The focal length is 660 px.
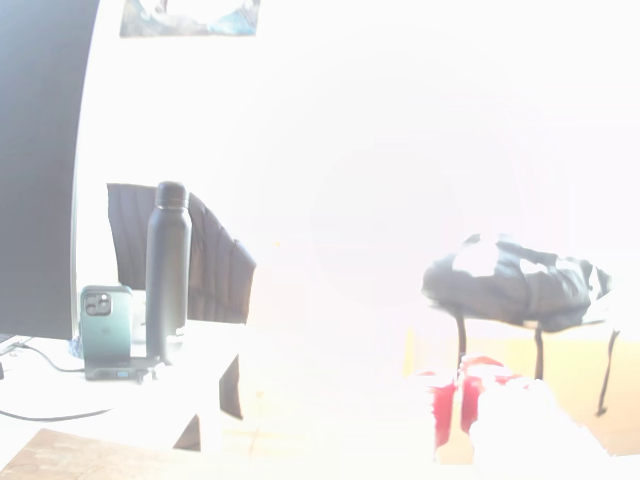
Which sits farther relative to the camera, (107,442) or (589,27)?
(589,27)

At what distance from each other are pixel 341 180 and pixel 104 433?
3.822 feet

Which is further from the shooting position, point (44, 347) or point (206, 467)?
point (44, 347)

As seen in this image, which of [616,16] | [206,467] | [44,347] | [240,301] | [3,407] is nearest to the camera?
[206,467]

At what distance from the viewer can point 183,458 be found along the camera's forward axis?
56.3 cm

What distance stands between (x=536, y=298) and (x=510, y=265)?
77 mm

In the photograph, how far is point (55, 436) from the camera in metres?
0.567

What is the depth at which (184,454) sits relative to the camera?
573 millimetres

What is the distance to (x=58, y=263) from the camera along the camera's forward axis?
2.078 feet

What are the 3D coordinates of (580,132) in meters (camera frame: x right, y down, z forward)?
(0.693, -0.294, 1.632)

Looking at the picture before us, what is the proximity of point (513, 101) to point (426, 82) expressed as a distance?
23.4 cm

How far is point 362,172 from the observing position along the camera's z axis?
1.683m

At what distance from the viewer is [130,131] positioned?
67.79 inches

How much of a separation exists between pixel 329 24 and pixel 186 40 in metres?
0.398

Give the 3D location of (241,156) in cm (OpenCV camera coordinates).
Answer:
(-21.0, -22.1, 170.4)

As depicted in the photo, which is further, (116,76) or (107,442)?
(116,76)

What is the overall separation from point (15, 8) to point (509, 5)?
54.02 inches

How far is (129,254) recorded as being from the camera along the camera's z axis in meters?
1.282

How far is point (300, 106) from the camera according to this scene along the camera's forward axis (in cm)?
167.7

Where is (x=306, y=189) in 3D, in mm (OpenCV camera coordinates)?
(-37, -132, 1699)

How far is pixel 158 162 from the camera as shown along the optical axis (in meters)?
1.726

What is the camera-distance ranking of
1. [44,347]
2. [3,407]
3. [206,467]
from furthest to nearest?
[44,347] > [3,407] > [206,467]

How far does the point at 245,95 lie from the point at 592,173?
0.957 metres
